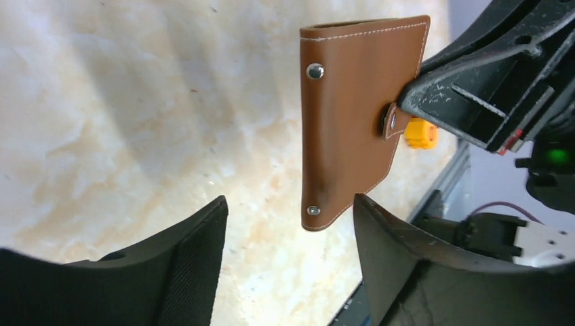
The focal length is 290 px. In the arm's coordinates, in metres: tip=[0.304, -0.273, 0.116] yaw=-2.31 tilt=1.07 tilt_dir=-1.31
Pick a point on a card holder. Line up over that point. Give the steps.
Card holder: at (360, 56)
Spot straight below the gripper: (198, 184)
Gap right in the image ≈ 0.008 m
Gap up in the image ≈ 0.067 m
Image right, in the arm's axes = (cos(yaw), sin(yaw)) = (cos(-2.31), sin(-2.31)) = (-0.674, -0.739)
Image up, in the arm's axes = (-sin(yaw), cos(yaw)) = (0.739, -0.674)
Move = gap right × image right + gap up × image up = 0.008 × (-0.674, -0.739) + 0.067 × (0.739, -0.674) = (0.044, -0.051) m
New position = tip + move = (0.304, -0.273) + (0.044, -0.051) = (0.348, -0.324) m
Length of the move = √(0.044² + (-0.051)²) = 0.067 m
Lined up already (within 0.02 m)? 0.067 ≥ 0.02, so no
